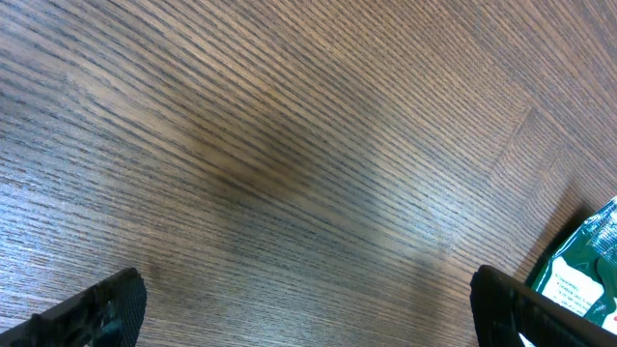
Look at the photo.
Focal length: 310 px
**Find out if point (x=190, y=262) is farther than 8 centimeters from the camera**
yes

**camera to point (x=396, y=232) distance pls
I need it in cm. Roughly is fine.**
Roughly 14 centimeters.

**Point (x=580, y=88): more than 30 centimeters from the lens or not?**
no

